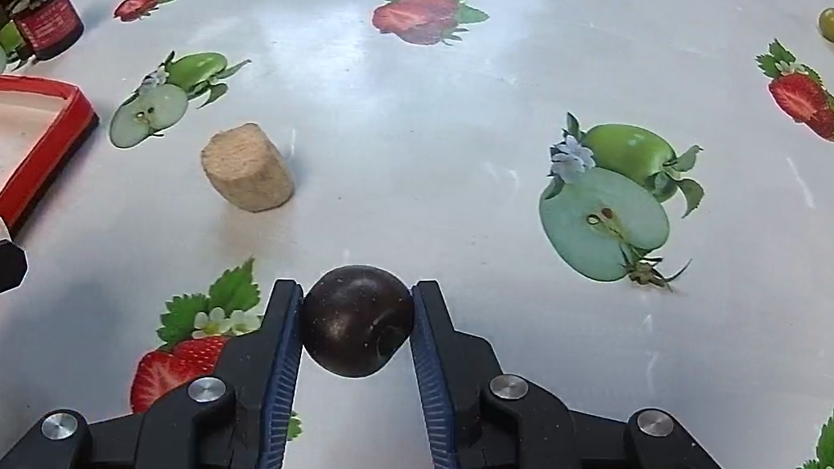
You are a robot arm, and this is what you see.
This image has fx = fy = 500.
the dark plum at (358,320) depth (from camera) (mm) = 107
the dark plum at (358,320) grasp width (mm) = 25
